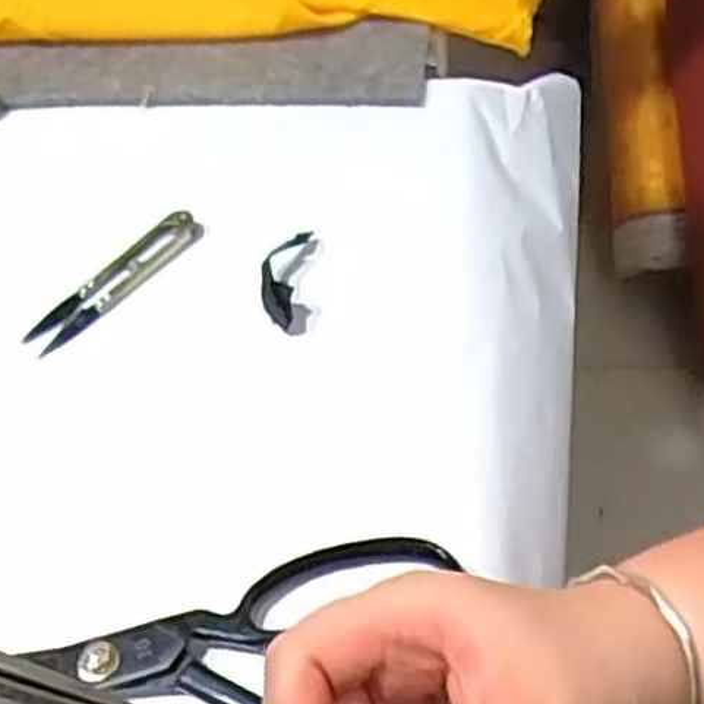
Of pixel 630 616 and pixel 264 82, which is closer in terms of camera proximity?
pixel 630 616

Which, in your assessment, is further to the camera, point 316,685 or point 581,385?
point 581,385

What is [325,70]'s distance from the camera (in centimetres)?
57.4

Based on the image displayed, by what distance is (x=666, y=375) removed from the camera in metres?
1.33

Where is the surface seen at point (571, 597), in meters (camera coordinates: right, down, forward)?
(0.070, 0.078, 0.325)

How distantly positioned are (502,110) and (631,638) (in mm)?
340

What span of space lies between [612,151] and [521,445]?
3.308 feet

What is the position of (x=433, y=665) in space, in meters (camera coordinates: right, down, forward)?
(0.024, 0.091, 0.295)

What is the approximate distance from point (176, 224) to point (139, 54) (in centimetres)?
14.0

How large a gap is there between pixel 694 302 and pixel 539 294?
0.87 meters

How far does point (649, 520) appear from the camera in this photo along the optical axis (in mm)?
1264

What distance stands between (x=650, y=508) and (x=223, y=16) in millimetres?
899

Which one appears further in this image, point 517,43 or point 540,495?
point 517,43

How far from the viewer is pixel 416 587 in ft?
0.97

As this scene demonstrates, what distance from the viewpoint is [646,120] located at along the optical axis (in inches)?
51.89

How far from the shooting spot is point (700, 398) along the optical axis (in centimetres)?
132.6

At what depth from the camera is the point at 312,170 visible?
0.53 metres

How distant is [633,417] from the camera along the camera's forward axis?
1304 mm

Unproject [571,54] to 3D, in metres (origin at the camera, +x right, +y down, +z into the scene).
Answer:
(0.327, -0.442, 1.574)

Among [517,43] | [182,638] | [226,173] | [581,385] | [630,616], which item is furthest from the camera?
[581,385]

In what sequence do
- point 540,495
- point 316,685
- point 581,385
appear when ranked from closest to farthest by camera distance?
point 316,685 < point 540,495 < point 581,385

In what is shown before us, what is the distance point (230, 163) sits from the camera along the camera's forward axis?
0.55 metres

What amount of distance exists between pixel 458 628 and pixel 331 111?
342mm
